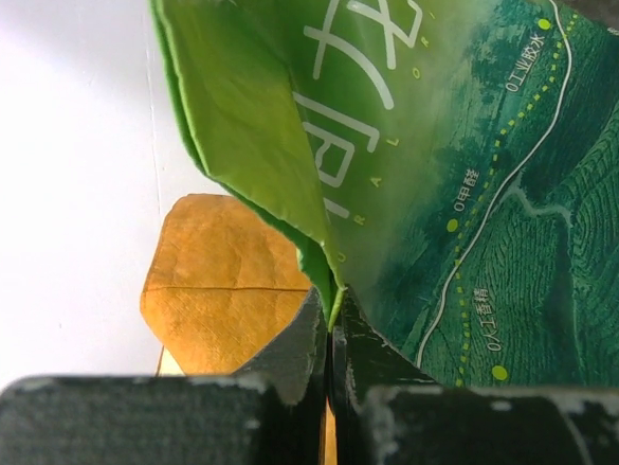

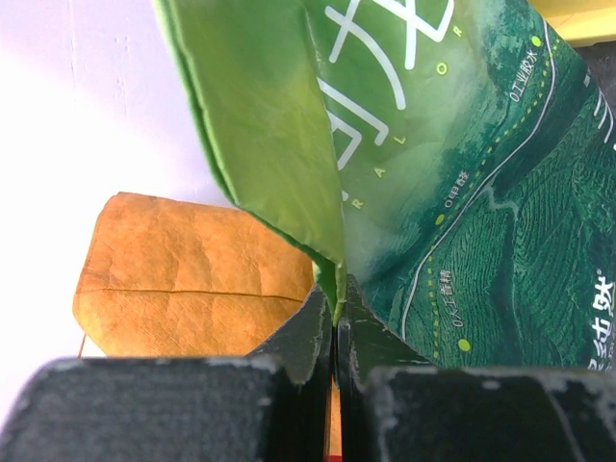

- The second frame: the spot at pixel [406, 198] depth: 161 mm
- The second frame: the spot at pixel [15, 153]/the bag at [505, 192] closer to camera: the bag at [505, 192]
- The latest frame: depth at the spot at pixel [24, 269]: 469 mm
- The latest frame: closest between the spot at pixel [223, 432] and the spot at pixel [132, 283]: the spot at pixel [223, 432]
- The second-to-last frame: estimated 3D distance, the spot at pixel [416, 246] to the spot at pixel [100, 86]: 511 mm
